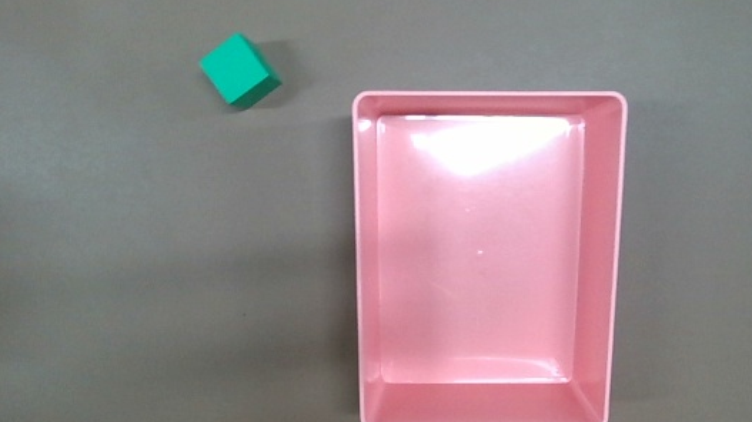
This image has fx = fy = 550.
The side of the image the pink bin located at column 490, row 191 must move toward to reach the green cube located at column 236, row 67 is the left.
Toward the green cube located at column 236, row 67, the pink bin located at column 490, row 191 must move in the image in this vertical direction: up.
